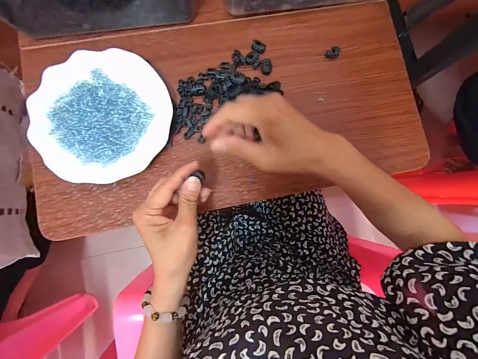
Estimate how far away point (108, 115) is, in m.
0.322
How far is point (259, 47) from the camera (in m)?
0.369
